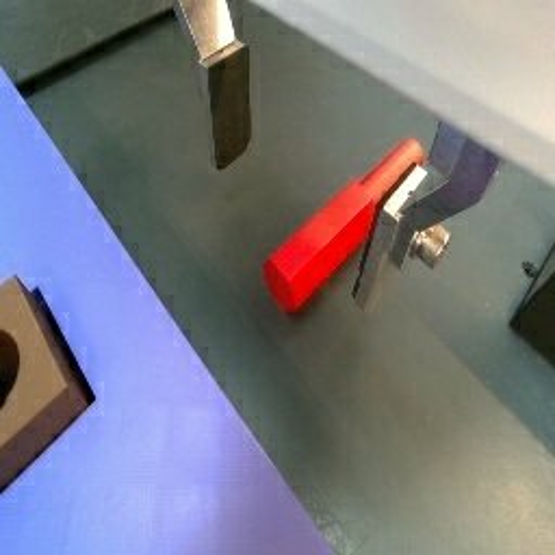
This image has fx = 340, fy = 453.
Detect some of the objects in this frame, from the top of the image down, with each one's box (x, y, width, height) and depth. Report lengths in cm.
- blue board: [0, 72, 332, 483]; 7.6 cm
- brown block with hole: [0, 278, 93, 214]; 7.2 cm

